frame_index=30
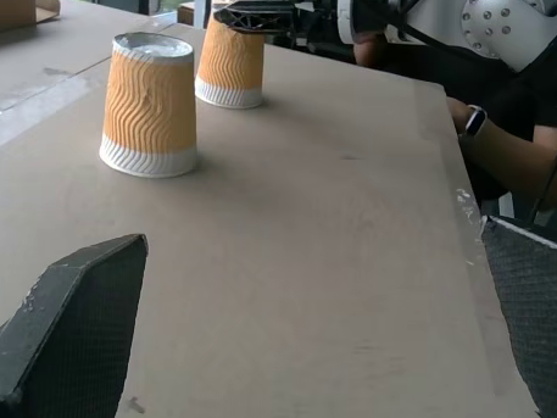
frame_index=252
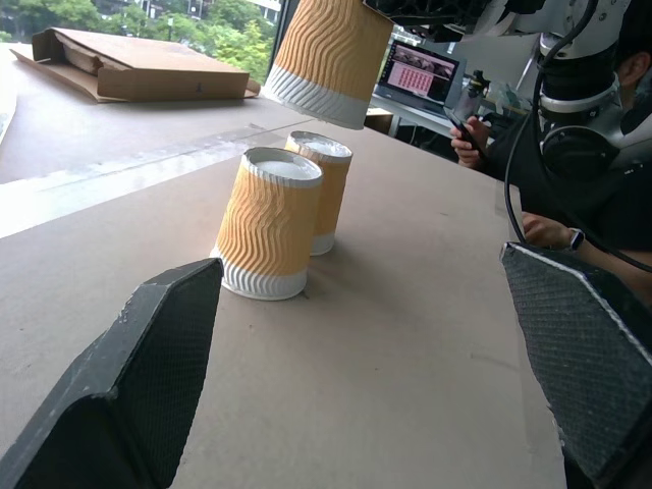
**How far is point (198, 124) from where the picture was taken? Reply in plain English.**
Around 53.2 cm.

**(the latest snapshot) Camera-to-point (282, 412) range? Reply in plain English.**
Roughly 20.1 cm.

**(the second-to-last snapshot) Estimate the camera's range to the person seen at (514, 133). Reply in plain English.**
79.8 cm or so.

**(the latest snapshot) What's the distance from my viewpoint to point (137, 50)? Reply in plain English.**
Close to 59.6 cm.

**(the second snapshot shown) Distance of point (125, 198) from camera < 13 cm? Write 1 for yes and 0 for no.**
0

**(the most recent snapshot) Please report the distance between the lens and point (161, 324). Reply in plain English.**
Close to 6.9 cm.

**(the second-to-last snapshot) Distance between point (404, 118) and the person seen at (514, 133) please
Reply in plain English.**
About 36.5 cm.

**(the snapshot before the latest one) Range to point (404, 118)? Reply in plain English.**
Its depth is about 53.5 cm.

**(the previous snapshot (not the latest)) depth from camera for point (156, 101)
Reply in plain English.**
I'd estimate 31.9 cm.

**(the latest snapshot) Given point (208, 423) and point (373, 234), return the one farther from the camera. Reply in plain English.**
The more distant is point (373, 234).

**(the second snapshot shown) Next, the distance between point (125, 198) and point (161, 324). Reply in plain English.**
Just about 30.1 cm.

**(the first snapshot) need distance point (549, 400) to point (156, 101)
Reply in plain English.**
Estimated: 29.1 cm.

